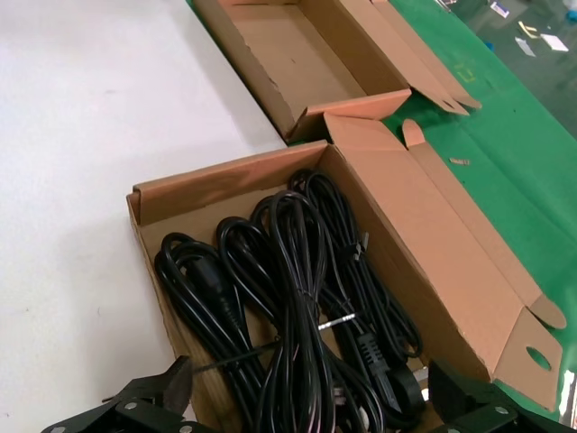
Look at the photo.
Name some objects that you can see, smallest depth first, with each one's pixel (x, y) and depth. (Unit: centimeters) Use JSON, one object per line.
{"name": "open brown cardboard box", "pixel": [468, 315], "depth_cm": 30.9}
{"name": "open brown cardboard box", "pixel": [303, 60], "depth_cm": 48.0}

